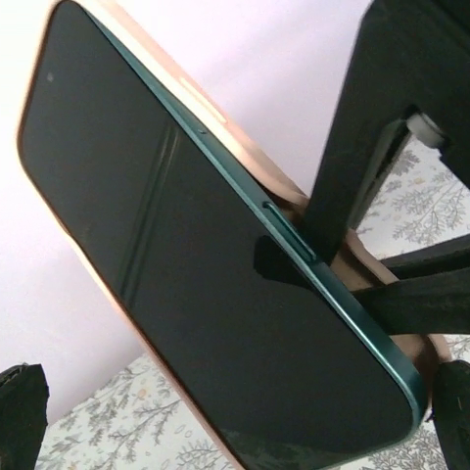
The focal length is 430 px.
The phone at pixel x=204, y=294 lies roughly 3 centimetres from the fingertips.
